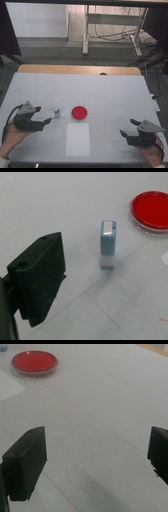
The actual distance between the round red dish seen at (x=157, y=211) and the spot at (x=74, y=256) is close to 132 mm.
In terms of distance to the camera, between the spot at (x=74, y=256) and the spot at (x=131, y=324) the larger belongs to the spot at (x=74, y=256).
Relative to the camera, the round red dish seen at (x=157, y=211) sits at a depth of 241 mm.
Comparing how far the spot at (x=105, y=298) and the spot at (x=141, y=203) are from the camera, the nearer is the spot at (x=105, y=298).
